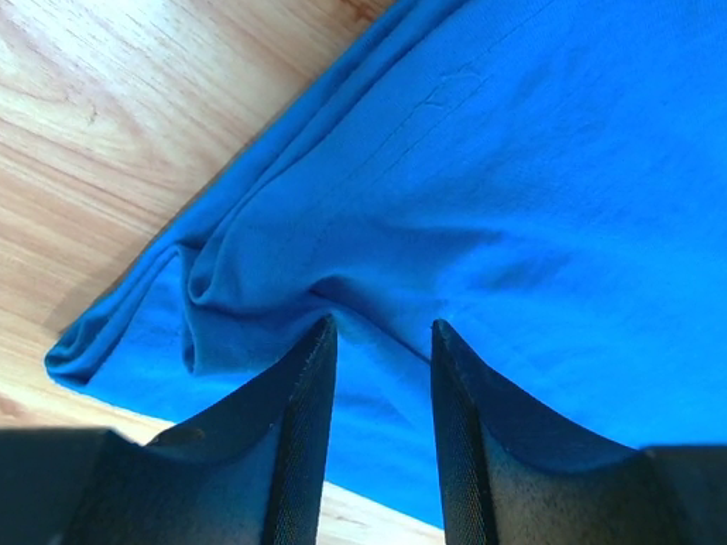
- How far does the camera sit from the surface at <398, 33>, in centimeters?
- 10.7 centimeters.
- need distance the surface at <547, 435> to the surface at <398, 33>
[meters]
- 0.079 meters.
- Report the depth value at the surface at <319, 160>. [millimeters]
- 124 millimeters.
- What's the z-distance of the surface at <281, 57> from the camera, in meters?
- 0.113 meters.
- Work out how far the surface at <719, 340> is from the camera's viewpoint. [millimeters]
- 186 millimeters.
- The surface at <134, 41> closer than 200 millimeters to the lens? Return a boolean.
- True
